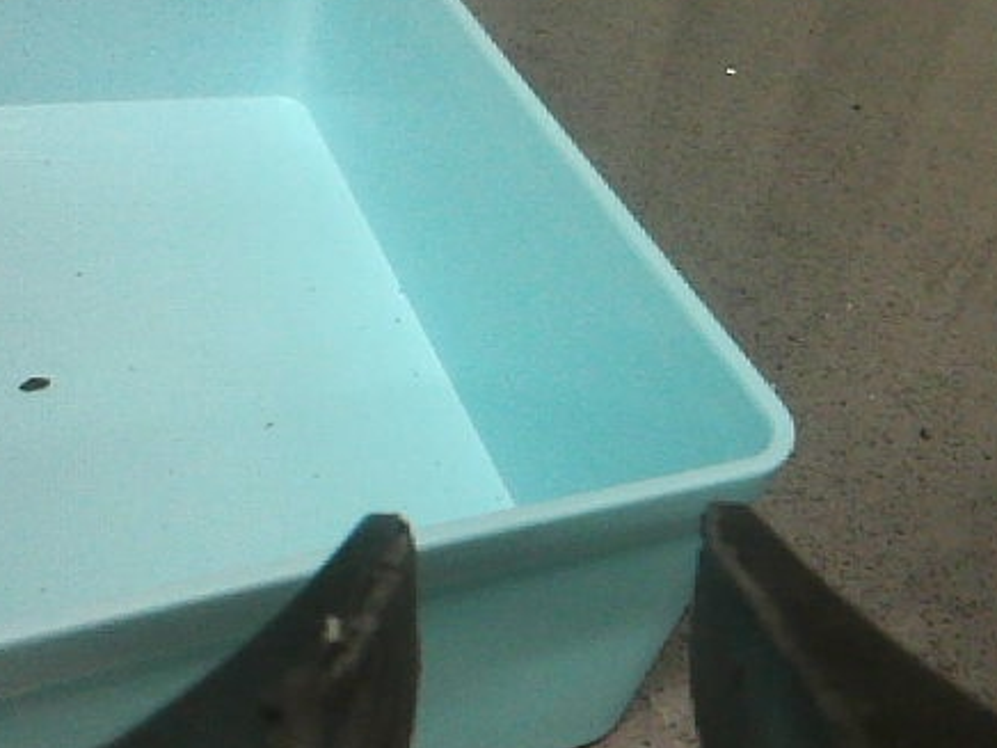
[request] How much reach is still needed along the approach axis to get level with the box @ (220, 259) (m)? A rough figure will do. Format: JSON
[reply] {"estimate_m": 0.26}
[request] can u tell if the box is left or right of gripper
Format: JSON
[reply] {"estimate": "left"}
